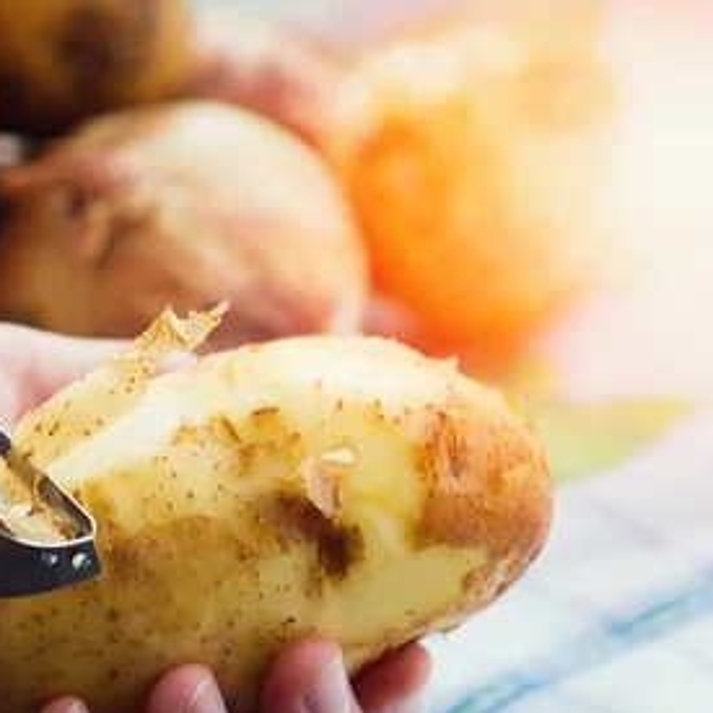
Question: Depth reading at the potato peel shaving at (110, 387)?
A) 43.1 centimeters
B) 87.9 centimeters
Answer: A)

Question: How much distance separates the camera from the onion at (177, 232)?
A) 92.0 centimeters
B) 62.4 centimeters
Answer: B)

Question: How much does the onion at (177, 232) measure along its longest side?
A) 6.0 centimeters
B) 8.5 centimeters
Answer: B)

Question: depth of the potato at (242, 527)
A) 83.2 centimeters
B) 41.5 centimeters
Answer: B)

